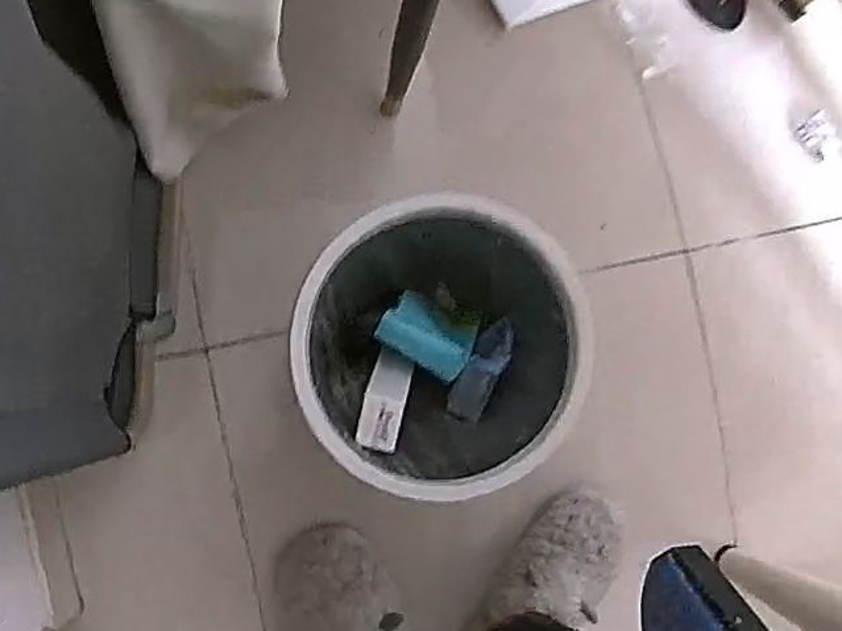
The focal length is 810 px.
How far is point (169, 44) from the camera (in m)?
0.616
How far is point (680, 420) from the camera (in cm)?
88.7
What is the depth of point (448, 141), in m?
0.920
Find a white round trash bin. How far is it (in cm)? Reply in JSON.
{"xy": [467, 246], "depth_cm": 70.9}
